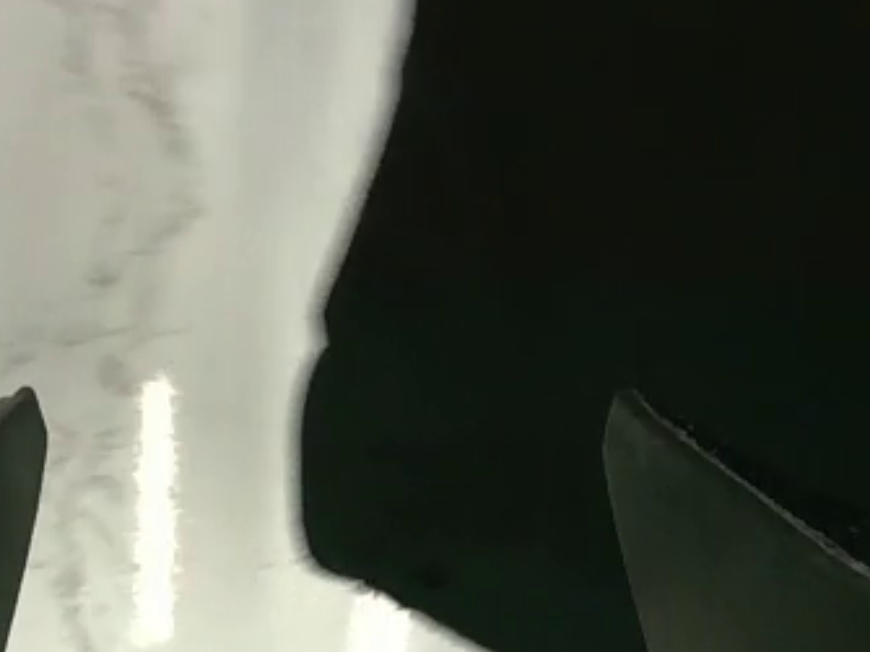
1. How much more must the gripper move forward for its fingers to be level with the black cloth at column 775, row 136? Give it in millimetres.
About 51 mm.
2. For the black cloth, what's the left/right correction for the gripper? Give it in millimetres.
78 mm right.
